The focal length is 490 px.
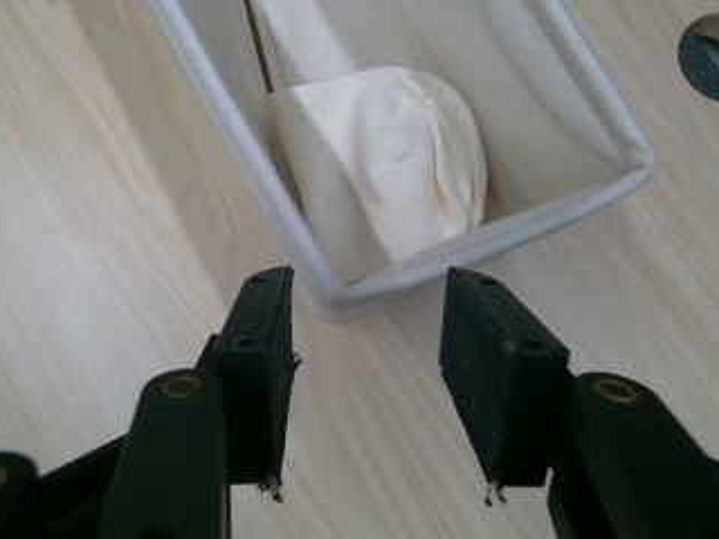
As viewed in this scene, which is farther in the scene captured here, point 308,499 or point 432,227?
point 308,499

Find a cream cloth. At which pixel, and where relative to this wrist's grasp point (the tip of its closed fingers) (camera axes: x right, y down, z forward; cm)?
[392, 158], offset (1.2, -4.8, 7.3)

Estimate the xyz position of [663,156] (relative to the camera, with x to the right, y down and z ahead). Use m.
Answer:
(0.150, -0.056, 0.254)

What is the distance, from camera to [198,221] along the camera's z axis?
9.04 inches

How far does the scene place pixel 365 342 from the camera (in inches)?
9.01

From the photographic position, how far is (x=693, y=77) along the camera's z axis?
0.26m

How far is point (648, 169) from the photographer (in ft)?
0.45

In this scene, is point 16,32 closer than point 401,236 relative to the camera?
No

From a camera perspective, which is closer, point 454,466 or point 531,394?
point 531,394

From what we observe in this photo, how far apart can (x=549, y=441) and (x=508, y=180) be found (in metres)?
0.15

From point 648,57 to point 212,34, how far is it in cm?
22.0

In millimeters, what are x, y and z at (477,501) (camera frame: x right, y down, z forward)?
(53, 105, 224)

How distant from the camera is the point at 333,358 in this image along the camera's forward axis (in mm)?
226

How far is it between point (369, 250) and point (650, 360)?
151 millimetres

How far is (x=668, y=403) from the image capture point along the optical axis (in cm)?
23.7

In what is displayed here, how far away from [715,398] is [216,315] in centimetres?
23.6

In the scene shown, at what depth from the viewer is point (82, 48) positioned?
23.6cm

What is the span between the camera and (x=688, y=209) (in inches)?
9.88
